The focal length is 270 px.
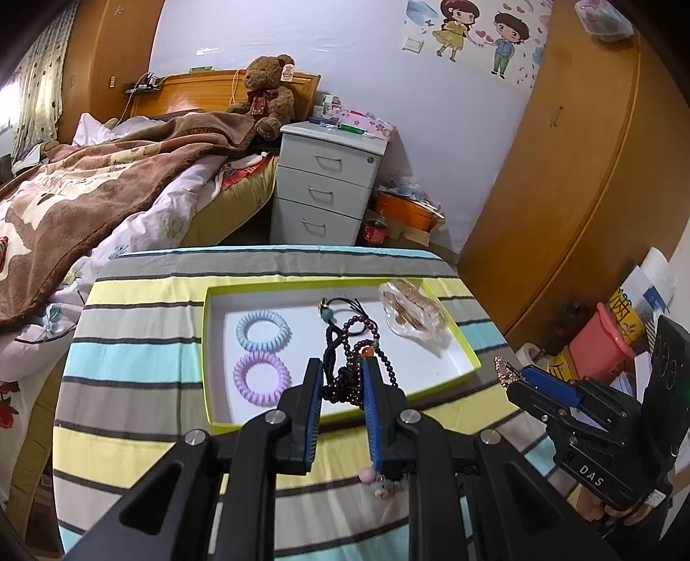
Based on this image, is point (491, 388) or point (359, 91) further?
point (359, 91)

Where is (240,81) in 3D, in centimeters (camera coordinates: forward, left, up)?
(102.8, 55.9, 119.7)

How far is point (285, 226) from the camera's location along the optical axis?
1113 millimetres

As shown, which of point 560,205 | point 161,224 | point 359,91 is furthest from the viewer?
point 359,91

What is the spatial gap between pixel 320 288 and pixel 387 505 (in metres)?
0.237

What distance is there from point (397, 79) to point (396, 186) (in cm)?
59.5

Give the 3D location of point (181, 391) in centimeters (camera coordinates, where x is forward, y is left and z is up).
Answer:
(19.7, 14.4, -8.5)

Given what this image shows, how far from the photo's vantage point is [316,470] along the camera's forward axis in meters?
0.182

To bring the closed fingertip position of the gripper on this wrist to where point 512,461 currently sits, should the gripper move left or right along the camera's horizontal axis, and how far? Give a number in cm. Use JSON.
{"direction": "right", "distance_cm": 4.7}

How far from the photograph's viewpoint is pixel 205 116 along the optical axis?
789mm

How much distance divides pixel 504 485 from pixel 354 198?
40.48 inches

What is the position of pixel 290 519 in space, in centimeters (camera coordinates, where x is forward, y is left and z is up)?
(14.6, 3.8, -16.8)

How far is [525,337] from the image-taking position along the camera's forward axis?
76.1cm

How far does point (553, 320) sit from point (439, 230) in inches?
35.34

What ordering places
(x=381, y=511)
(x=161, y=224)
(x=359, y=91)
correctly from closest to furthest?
1. (x=381, y=511)
2. (x=161, y=224)
3. (x=359, y=91)

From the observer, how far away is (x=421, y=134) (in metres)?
1.134

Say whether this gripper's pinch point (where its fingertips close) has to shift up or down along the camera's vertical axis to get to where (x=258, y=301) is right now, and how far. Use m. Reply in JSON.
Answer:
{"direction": "up", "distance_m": 0.029}

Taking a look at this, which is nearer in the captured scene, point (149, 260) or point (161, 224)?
point (149, 260)

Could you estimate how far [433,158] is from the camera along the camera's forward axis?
1196mm

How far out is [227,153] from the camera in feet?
2.620

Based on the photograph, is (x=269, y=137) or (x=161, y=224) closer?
(x=161, y=224)

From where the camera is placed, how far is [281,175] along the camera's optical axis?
0.959 meters

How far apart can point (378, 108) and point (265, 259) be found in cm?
120.5

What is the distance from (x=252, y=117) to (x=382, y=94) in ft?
2.158

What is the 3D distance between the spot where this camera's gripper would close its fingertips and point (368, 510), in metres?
0.143

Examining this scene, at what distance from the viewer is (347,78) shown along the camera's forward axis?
1020 millimetres

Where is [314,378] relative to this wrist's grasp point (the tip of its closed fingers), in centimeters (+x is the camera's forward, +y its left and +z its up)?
(-3.0, 1.0, 0.3)
